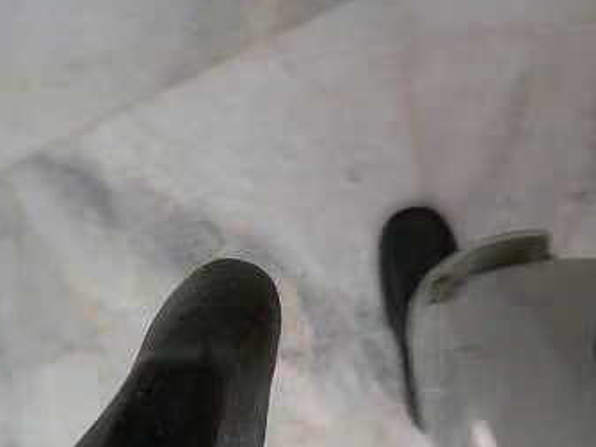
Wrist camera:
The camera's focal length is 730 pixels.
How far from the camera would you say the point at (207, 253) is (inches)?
24.4in from the camera.
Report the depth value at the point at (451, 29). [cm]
The point at (451, 29) sits about 59.1cm away.
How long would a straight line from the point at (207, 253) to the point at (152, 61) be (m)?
It's about 0.162m.
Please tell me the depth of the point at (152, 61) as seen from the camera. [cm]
Depth: 61.8cm.
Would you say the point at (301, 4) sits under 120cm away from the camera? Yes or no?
Yes.
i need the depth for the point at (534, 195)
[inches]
Somewhere near 23.2in.
